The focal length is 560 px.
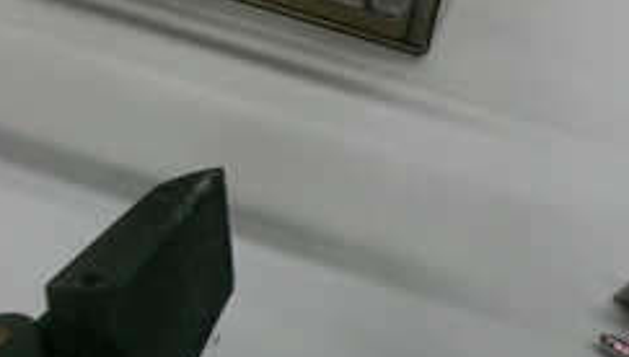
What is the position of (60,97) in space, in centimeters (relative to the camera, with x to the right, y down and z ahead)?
(-7.8, -2.6, 18.7)

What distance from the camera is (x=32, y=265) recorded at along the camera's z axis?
149mm

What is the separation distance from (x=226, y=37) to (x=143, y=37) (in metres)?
0.028

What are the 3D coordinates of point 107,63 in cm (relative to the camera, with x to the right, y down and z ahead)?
(-6.8, -3.9, 19.8)

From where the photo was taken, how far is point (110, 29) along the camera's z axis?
0.686 ft

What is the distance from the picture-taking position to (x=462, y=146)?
0.600ft

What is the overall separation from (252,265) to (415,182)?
0.182 ft

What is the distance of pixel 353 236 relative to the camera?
0.519 ft

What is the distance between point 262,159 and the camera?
0.573ft

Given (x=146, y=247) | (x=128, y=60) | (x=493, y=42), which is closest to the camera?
(x=146, y=247)

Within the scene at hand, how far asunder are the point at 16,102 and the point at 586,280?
177 mm

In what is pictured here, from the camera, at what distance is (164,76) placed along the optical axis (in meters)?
0.195

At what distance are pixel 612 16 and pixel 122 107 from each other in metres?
0.210

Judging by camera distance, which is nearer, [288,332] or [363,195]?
[288,332]

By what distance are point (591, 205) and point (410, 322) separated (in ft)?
0.243

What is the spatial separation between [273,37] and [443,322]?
12.4 centimetres

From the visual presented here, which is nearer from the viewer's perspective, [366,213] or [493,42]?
[366,213]

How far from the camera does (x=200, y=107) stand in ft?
0.614

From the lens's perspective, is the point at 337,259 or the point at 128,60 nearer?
the point at 337,259

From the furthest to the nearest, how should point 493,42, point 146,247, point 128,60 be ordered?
1. point 493,42
2. point 128,60
3. point 146,247

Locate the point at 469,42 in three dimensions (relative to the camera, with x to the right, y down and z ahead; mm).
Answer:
(63, -55, 219)

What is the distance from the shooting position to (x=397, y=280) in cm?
15.0

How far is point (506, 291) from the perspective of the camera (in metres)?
0.149
